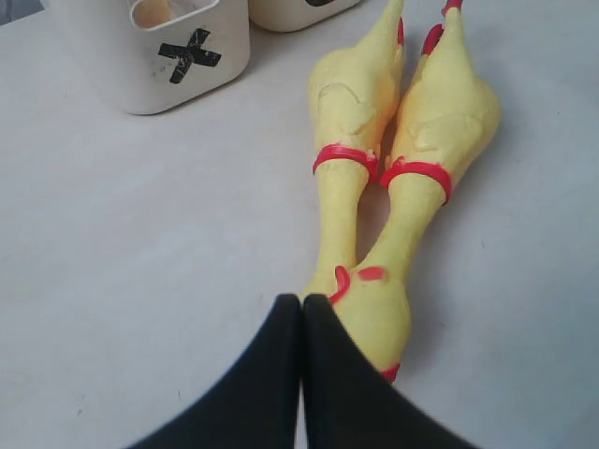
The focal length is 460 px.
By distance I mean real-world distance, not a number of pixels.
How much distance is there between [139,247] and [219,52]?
19.8 centimetres

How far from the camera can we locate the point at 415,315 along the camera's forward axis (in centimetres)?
32.9

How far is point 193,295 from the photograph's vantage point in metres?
0.341

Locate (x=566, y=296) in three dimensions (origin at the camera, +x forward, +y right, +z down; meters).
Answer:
(0.336, 0.193, 0.068)

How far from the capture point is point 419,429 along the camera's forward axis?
6.3 centimetres

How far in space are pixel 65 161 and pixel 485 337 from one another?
0.376 m

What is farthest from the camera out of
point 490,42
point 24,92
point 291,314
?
point 490,42

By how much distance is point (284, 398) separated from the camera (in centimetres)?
7.3

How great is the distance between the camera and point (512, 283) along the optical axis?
342 mm

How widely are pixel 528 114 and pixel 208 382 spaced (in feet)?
1.225

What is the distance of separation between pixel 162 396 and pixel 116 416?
29 millimetres

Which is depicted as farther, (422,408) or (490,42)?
(490,42)

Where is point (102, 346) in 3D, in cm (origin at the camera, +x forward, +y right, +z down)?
(32.0, -13.5, 9.9)

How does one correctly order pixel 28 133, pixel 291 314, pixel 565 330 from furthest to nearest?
1. pixel 28 133
2. pixel 565 330
3. pixel 291 314

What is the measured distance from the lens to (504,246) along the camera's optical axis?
1.184 feet

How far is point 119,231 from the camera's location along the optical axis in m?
0.375

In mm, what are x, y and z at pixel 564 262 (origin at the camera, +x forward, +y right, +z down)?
(352, 201, 45)

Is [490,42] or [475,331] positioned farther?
[490,42]

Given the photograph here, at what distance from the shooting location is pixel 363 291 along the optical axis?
27.7 cm

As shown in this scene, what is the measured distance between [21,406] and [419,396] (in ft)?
0.838

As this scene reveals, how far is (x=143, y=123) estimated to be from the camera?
447 mm

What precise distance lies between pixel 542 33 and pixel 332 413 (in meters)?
0.573

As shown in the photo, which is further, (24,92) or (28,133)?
(24,92)
